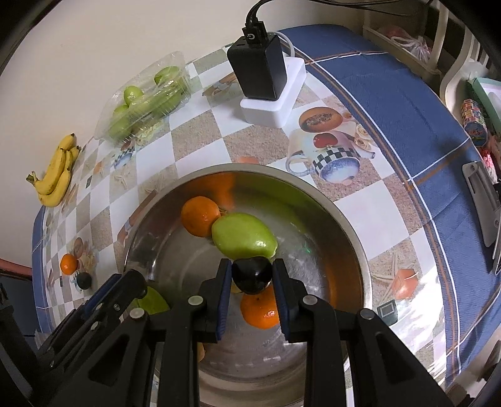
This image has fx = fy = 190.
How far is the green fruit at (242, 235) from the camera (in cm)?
15.0
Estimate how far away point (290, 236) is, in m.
0.16
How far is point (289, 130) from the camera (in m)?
0.19
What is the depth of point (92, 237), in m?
0.24
